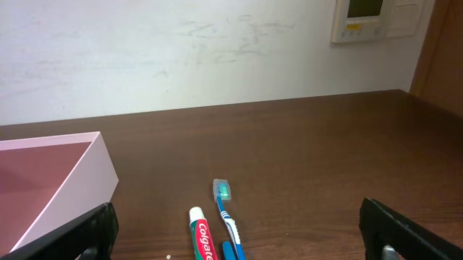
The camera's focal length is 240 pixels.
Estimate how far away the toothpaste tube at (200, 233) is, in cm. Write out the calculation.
Actual size ≈ 1.9 cm
Opposite edges: (193, 235), (210, 232)
Size in the image = sqrt((210 - 193)^2 + (235 - 232)^2) = 17 px
Depth = focal length * actual size / size in the image = 240 * 1.9 / 17 = 26.8 cm
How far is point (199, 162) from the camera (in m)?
0.41
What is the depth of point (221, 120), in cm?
54.5
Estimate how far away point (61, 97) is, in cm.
57.4
